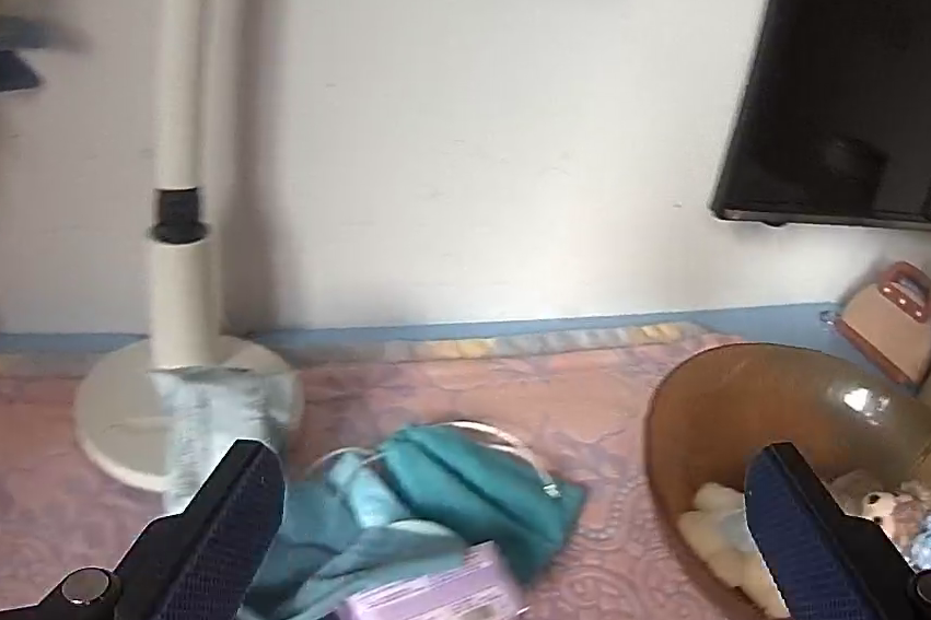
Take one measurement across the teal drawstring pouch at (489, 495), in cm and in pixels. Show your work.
Physical span ≈ 12.0 cm
Opposite edges: (393, 435), (564, 542)
Span in pixels = √((564 - 393)² + (542 - 435)²) = 202 px
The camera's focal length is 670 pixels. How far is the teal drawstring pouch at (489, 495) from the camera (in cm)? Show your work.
Distance = focal length × physical span / span in pixels = 670 × 12.0 / 202 = 39.8 cm
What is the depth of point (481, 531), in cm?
35.2
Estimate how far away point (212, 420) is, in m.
0.329
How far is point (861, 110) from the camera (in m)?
0.450
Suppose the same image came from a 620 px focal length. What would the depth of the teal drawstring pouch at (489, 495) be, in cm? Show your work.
Distance = focal length × physical span / span in pixels = 620 × 12.0 / 202 = 36.8 cm
